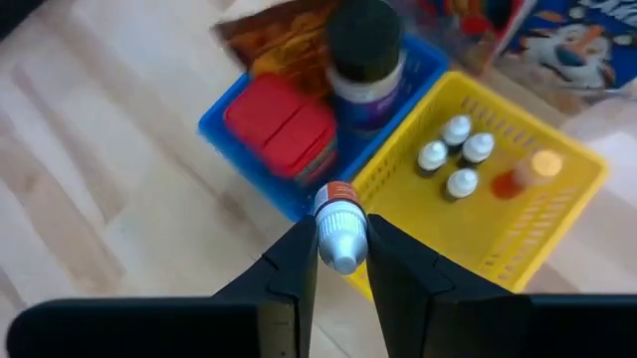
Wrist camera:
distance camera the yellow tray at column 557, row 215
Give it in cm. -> 19.0 centimeters
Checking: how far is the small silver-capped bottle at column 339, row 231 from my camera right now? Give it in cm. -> 9.5 centimeters
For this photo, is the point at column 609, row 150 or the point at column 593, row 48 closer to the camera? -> the point at column 593, row 48
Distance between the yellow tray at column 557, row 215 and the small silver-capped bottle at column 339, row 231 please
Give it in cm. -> 16.6 centimeters
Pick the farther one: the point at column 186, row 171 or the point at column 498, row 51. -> the point at column 186, row 171
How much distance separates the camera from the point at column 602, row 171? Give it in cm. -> 18.5 centimeters
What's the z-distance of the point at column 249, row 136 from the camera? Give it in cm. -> 20.0 centimeters
